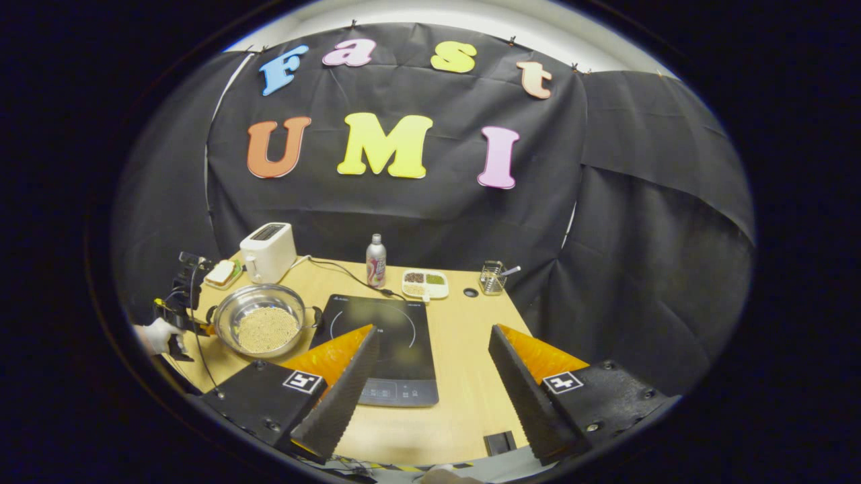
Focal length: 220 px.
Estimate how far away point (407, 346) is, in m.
0.435
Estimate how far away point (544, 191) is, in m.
0.848
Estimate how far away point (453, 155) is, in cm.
80.2
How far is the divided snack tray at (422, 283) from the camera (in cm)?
75.6
